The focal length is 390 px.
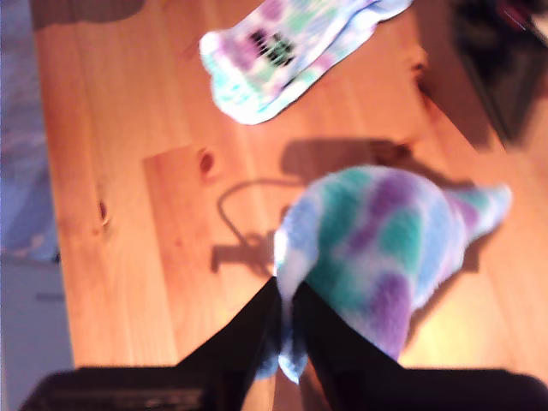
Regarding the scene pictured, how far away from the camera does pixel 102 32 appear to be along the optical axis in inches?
14.64

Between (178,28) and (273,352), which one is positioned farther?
(178,28)

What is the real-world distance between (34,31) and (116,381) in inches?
17.46

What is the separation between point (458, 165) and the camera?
29.3cm

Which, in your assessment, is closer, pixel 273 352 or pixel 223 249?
pixel 273 352

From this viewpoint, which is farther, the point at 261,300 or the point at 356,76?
the point at 356,76

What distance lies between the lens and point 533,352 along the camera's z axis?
0.261 metres

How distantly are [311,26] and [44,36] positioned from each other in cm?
26.6

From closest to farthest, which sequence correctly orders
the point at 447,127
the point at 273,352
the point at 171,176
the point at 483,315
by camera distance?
the point at 273,352 < the point at 483,315 < the point at 447,127 < the point at 171,176

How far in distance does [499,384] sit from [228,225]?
0.270m

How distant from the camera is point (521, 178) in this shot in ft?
0.929

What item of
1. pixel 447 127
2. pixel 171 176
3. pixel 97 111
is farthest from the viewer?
pixel 97 111

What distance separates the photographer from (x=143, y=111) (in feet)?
1.141

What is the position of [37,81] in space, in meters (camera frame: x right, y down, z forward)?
(-0.231, -0.118, 0.374)

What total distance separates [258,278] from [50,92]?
266 mm

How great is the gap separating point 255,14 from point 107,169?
184 millimetres

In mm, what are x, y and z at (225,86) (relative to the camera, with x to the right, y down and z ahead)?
(-41, -92, 301)

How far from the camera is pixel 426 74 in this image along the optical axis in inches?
12.21

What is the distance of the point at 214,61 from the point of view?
0.970 ft

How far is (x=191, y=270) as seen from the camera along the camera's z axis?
31.3 cm

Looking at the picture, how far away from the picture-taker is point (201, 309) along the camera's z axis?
30.6 centimetres

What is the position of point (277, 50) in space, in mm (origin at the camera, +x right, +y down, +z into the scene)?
(-1, -126, 317)

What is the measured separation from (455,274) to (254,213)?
0.507 ft
